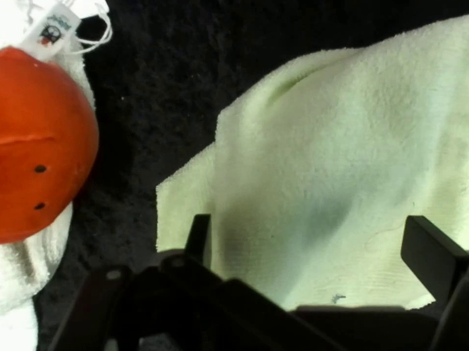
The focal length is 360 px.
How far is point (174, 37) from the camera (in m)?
0.202
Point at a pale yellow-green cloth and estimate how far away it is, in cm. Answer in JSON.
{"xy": [356, 122], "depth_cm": 16.7}
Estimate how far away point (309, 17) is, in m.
0.203
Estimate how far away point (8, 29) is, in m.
0.179
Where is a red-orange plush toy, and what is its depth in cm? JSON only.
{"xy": [5, 146], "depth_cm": 12.8}
